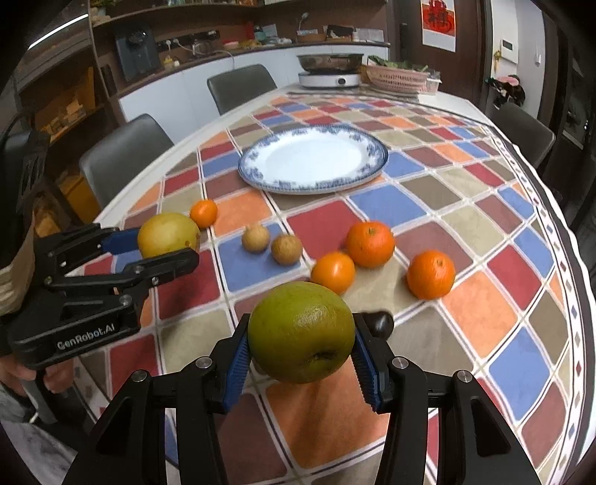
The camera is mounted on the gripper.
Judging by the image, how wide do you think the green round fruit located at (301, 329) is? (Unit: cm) 4.7 centimeters
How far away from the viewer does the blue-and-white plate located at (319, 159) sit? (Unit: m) 0.312 meters
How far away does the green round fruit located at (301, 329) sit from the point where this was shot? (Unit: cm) 8.5 centimeters
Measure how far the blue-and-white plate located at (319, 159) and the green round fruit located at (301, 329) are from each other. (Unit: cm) 28.4 centimeters
